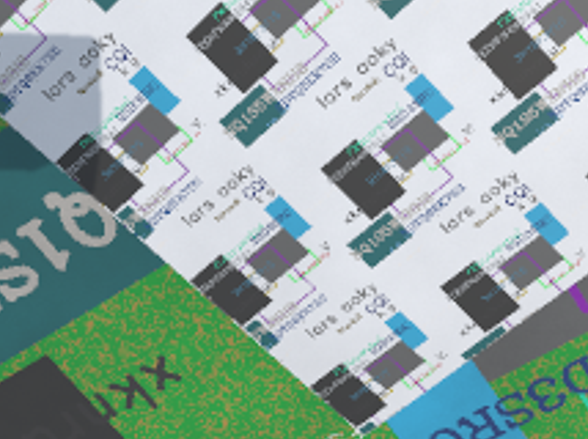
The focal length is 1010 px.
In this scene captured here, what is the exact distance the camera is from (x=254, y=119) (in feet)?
1.01

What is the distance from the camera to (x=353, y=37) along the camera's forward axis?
0.979 feet

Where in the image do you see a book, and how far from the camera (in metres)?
(289, 28), 0.297 metres

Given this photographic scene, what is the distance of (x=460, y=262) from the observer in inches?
13.07

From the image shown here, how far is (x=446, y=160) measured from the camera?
0.32 m
